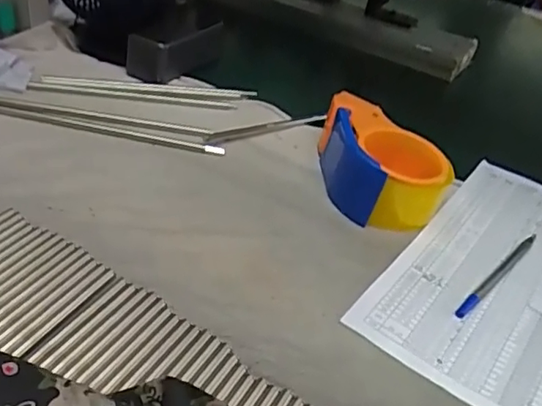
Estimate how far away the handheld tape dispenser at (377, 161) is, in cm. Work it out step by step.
Edge pixels: (322, 129), (437, 208)
Physical size ≈ 12.7 cm
Size in pixels = √((437 - 322)² + (208 - 129)²) = 140 px
Focal length ≈ 570 px
Distance = focal length × physical size / size in pixels = 570 × 12.7 / 140 = 51.7 cm
